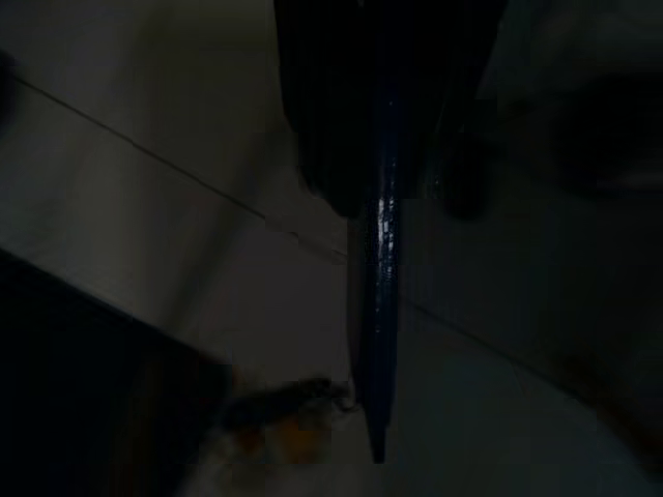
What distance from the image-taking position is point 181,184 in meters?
0.64

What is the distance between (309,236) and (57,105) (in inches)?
17.32

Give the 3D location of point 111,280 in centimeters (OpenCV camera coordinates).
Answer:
(-34.5, 3.9, 64.3)

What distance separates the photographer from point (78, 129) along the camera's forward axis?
633 millimetres

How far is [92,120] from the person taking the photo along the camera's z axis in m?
0.63

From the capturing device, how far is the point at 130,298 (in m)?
0.65

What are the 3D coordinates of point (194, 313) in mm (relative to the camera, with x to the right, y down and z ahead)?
(-217, 92, 652)

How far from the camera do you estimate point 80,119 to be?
0.63 m

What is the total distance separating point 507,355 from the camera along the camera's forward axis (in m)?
0.67

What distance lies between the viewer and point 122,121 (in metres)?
0.63

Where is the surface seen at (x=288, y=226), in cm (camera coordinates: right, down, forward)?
(-6.7, -4.5, 64.6)

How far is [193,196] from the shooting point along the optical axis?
0.64m

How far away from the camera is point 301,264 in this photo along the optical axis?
0.65 m
